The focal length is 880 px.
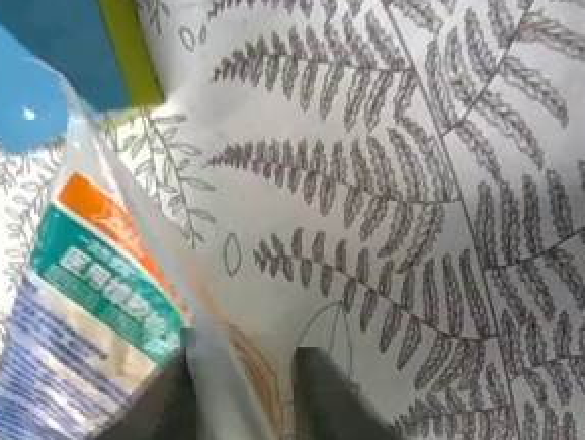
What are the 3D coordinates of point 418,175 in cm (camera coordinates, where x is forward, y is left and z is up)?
(16.0, -2.2, 0.8)

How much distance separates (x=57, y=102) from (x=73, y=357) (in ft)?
0.17

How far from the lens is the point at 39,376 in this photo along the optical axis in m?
0.16

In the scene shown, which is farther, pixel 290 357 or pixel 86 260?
pixel 290 357

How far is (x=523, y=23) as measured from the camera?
0.471 ft

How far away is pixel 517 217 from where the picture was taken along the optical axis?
150 millimetres

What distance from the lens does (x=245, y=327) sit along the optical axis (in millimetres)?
191

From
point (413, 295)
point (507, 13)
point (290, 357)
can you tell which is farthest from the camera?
point (290, 357)

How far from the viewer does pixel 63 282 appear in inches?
6.08

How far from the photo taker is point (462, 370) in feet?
0.53

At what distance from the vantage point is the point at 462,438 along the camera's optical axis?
6.47 inches

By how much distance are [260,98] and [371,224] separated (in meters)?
0.03

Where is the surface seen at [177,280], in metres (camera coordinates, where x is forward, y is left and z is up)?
(0.148, 0.020, -0.010)

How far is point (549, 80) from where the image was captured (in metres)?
0.14

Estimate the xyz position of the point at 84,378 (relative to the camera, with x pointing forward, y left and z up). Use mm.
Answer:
(159, 39, -29)

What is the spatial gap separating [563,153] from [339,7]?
49mm

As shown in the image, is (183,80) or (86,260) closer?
(86,260)

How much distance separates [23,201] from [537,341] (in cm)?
13.7

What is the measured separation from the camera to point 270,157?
7.00 inches

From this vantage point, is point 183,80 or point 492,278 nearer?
point 492,278

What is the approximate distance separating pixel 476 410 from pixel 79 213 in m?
0.08

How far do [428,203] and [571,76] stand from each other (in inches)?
1.32

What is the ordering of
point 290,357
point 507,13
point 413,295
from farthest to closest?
point 290,357 > point 413,295 > point 507,13
